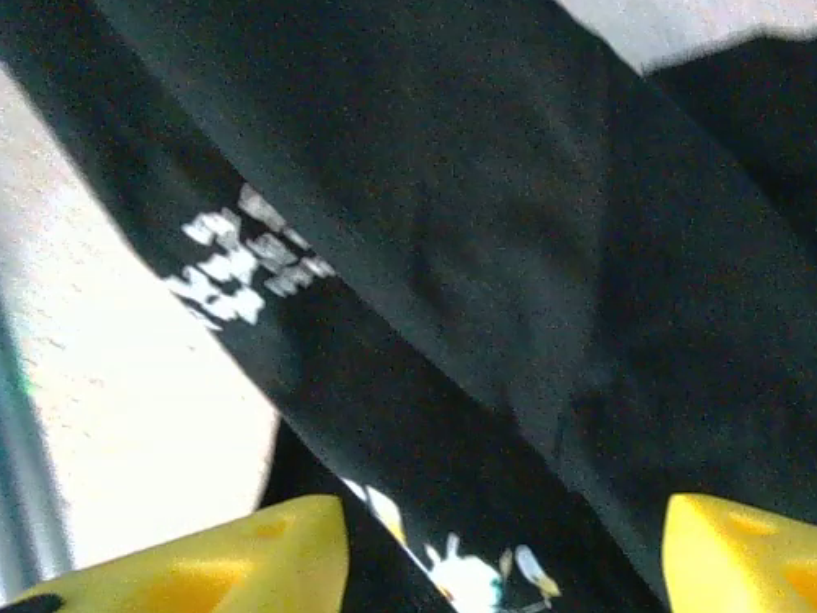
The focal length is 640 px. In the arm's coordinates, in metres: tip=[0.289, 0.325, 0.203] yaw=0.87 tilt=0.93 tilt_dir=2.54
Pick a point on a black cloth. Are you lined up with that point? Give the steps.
Black cloth: at (803, 211)
Spot straight below the gripper: (552, 564)
Offset right in the image ≈ 0.113 m
Offset up in the image ≈ 0.147 m
Image right, in the arm's axes = (cos(yaw), sin(yaw)) = (cos(0.87), sin(0.87)) = (0.645, 0.764)
Image up, in the arm's axes = (-sin(yaw), cos(yaw)) = (-0.764, 0.645)
Move = offset right × image right + offset up × image up = 0.113 × (0.645, 0.764) + 0.147 × (-0.764, 0.645) = (-0.039, 0.181) m
Goal = tip + move = (0.289, 0.325) + (-0.039, 0.181) = (0.250, 0.506) m
Distance to move = √((-0.039)² + 0.181²) = 0.185 m
Lined up (within 0.02 m)? 0.185 ≥ 0.02, so no
